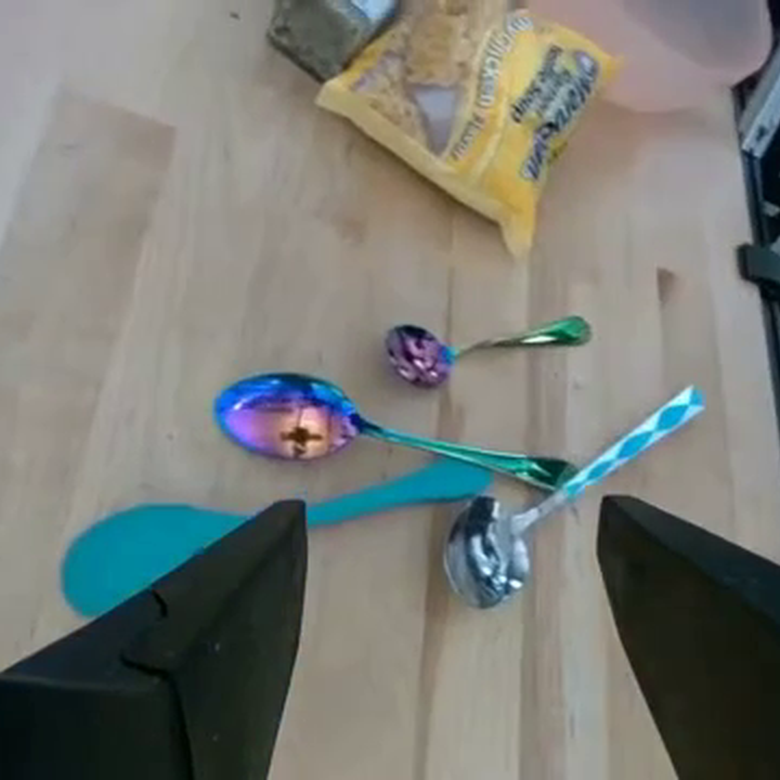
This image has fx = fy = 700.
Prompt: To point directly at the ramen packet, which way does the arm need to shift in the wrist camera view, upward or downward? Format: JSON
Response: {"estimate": "up"}

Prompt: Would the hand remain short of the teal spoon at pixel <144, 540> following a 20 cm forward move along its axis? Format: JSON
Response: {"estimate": false}

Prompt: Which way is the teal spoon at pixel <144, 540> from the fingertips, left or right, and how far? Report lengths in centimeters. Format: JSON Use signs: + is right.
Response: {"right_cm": -9.1}

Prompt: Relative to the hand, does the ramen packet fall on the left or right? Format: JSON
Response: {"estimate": "right"}

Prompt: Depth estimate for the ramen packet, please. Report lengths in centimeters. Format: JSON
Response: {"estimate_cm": 33.1}

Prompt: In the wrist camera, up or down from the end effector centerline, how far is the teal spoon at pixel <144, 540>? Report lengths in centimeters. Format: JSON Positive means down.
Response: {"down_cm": 7.0}

